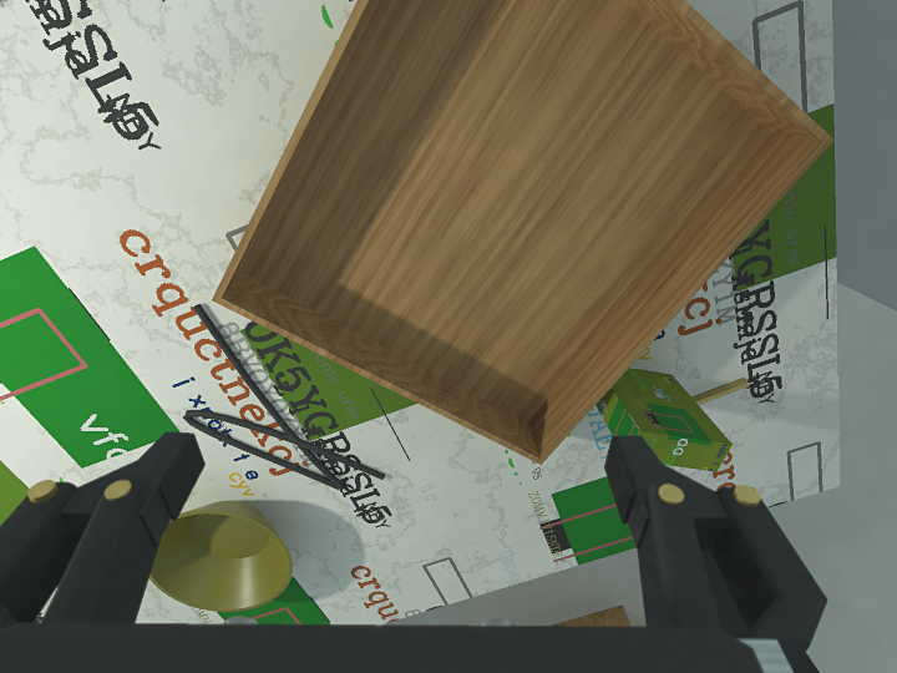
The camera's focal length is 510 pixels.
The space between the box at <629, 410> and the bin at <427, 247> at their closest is 0.8 cm.
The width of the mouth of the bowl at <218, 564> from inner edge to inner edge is 12.7 cm.
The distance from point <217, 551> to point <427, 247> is 38.1 cm.
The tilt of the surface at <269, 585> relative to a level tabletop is 55°.
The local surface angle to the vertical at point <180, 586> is 35°.
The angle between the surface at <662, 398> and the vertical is 0°.
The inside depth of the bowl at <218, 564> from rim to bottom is 3.7 cm.
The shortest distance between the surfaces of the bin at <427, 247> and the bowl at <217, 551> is 18.5 cm.
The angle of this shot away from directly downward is 27°.
